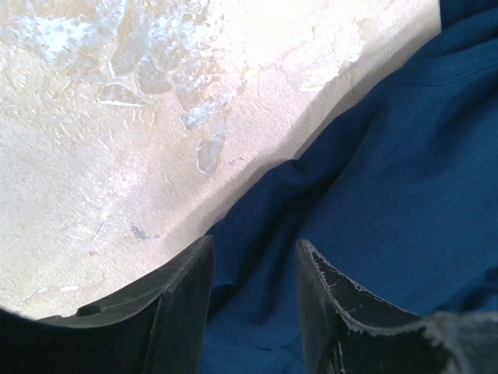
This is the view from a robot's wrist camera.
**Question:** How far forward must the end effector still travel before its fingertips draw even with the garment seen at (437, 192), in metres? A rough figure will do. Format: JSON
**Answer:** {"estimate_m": 0.05}

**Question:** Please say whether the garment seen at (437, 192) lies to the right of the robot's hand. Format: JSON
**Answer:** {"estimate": true}

